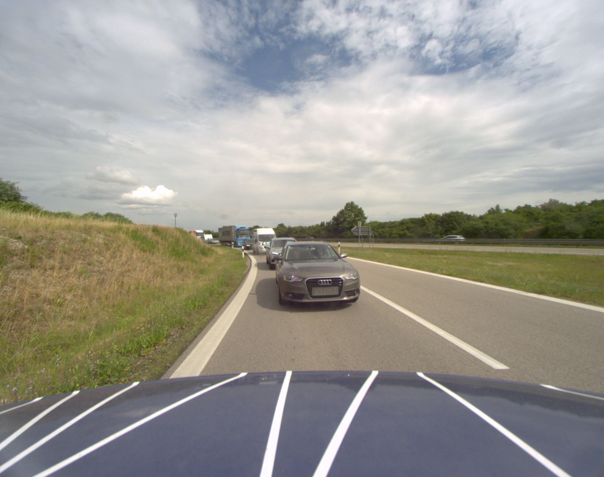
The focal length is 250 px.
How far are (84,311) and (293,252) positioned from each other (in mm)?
5679

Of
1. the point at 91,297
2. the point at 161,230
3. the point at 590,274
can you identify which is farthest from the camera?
the point at 161,230

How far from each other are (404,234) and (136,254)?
197 feet

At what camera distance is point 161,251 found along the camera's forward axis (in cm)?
1532

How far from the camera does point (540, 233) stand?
1789 inches

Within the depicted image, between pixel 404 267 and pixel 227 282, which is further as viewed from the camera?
pixel 404 267

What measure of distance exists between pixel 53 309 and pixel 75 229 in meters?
7.08

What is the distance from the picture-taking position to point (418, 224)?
208 feet

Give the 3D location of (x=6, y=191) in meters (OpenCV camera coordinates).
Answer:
(-58.05, -9.22, 47.10)

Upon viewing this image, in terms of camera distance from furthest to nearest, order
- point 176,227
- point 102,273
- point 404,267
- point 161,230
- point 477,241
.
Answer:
point 477,241 → point 176,227 → point 161,230 → point 404,267 → point 102,273

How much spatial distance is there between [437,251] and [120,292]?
26961 millimetres

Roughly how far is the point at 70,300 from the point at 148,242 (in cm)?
916

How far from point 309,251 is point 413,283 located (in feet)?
14.2

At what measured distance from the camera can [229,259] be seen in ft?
69.1

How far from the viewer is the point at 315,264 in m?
7.39

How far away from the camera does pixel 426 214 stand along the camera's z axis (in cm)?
6437

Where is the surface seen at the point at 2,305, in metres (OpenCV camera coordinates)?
(-6.35, 1.42, 5.03)

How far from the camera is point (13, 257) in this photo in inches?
255

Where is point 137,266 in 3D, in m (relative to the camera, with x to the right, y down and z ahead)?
(-7.23, 1.20, 10.73)

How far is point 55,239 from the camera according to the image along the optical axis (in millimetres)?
8508

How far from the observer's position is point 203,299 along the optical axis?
7.05 m

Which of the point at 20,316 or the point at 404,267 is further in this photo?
the point at 404,267

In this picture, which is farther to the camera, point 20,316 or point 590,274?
point 590,274
